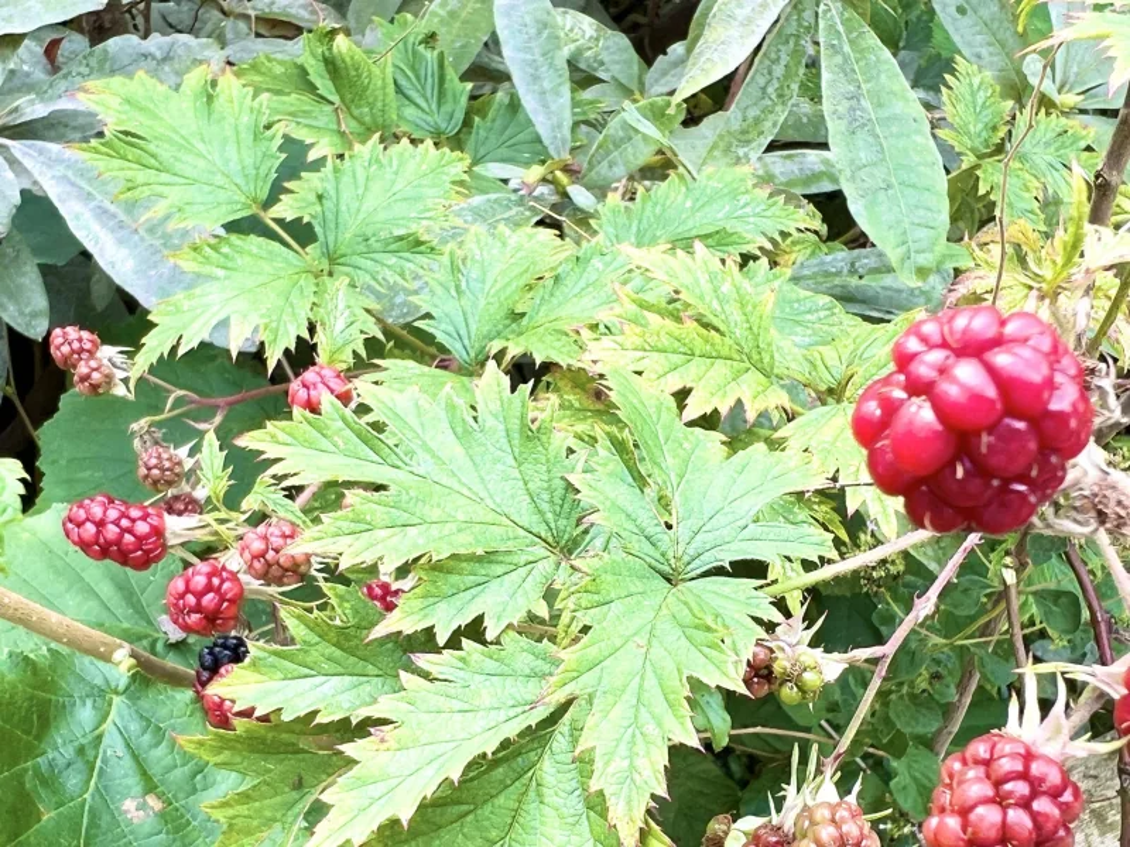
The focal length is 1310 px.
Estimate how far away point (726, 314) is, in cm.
22.2
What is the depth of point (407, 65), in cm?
30.7
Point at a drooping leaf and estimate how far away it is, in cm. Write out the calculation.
Location: (691, 493)
Opposite edges: (598, 451), (824, 552)
Size in the image = √((824 - 598)² + (552 - 451)²) = 248 px
Real size ≈ 3.6 cm
Distance = focal length · real size / size in the image = 1310 · 3.6 / 248 = 19.0 cm
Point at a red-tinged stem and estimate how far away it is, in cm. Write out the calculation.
Location: (894, 645)
Opposite edges: (824, 770), (973, 532)
Size in the image = √((973 - 824)² + (770 - 532)²) = 281 px
Real size ≈ 4.0 cm
Distance = focal length · real size / size in the image = 1310 · 4.0 / 281 = 18.6 cm
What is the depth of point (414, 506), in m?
0.189
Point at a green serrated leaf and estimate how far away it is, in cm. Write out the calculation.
Location: (187, 144)
Opposite edges: (85, 99), (274, 175)
Size in the image = √((274 - 85)² + (175 - 99)²) = 204 px
Real size ≈ 4.0 cm
Distance = focal length · real size / size in the image = 1310 · 4.0 / 204 = 25.7 cm
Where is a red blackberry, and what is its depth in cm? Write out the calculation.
Location: (973, 419)
Opposite edges: (886, 493), (1061, 340)
Size in the image = √((1061 - 886)² + (493 - 340)²) = 232 px
Real size ≈ 2.5 cm
Distance = focal length · real size / size in the image = 1310 · 2.5 / 232 = 14.1 cm
